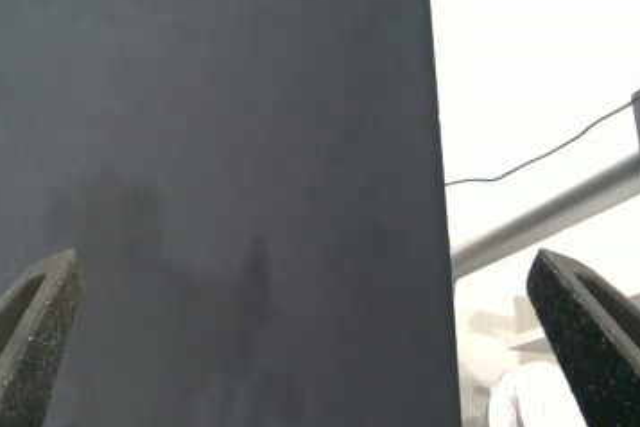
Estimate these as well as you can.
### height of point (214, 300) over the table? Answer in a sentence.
Measured up from the table, point (214, 300) is at 0.0 cm.

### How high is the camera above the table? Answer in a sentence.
The camera is 32.3 cm above the table.

